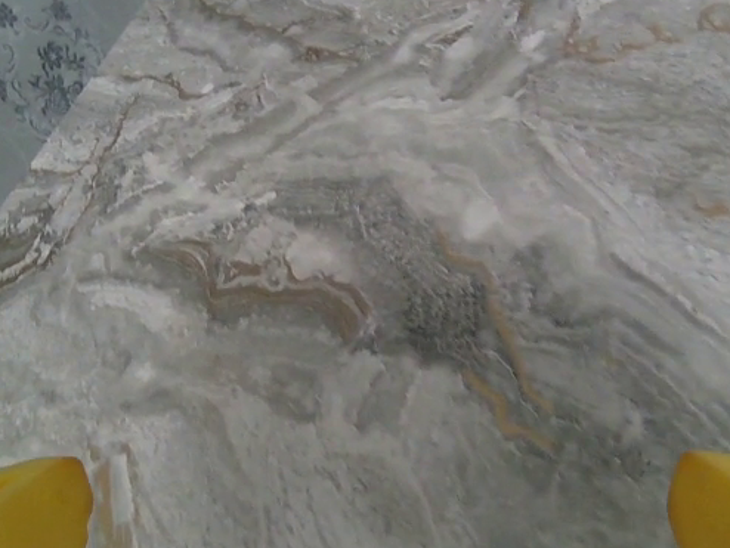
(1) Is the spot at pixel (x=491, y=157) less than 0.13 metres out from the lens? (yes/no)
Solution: No.
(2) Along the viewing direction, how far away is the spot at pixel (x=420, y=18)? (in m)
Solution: 0.22 metres.
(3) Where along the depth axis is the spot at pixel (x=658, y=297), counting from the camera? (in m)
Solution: 0.16 metres.
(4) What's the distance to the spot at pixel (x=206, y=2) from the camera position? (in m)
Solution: 0.25 metres.
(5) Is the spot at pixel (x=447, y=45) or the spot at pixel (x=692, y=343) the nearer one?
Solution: The spot at pixel (x=692, y=343).
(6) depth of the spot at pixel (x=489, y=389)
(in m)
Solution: 0.16 metres.
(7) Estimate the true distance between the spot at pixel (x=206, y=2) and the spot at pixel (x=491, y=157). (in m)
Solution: 0.15 metres.
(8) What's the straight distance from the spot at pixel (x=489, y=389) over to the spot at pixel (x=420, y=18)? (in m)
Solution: 0.15 metres.
